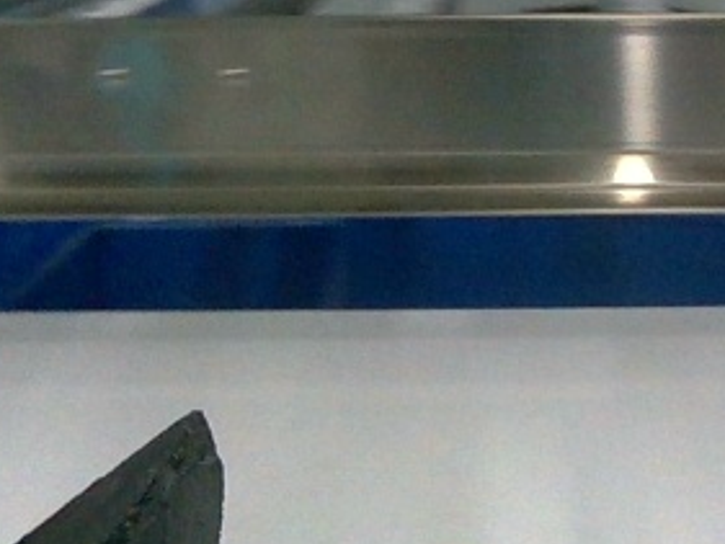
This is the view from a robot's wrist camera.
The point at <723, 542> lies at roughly 435 mm from the camera.
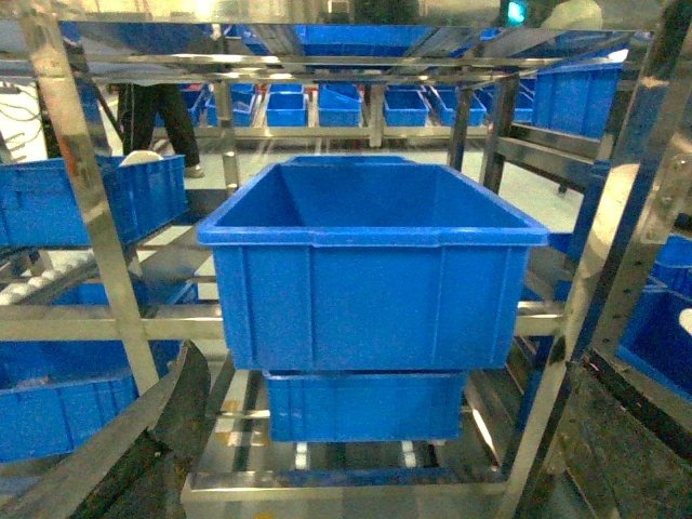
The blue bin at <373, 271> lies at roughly 462 mm from the camera.
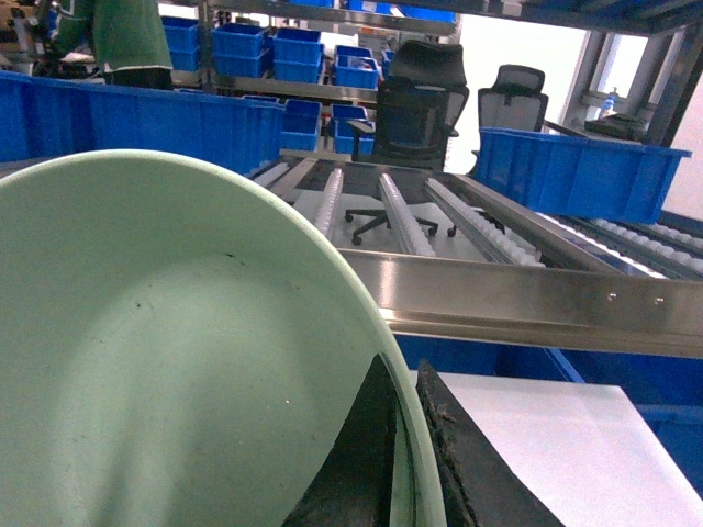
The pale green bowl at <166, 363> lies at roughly 119 mm from the camera.
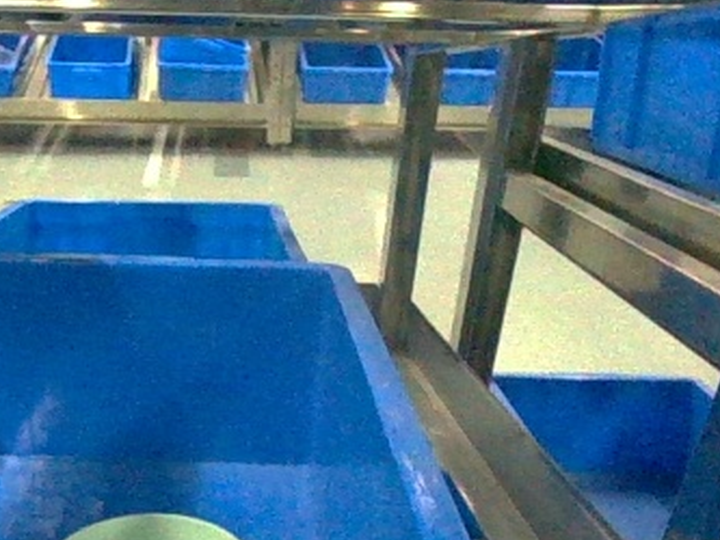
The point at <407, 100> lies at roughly 1061 mm from the camera.
